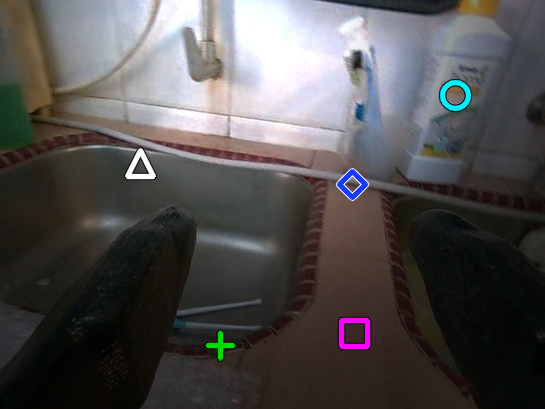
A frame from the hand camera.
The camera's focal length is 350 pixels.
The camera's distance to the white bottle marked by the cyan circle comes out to 40.9 cm.
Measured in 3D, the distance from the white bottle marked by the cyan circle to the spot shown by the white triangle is 44.4 cm.
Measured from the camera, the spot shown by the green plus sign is 21.4 cm away.
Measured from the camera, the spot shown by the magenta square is 23.3 cm away.
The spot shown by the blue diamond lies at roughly 44.1 cm from the camera.
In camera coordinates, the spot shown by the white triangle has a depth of 52.9 cm.
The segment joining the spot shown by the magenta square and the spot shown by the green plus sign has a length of 9.0 cm.
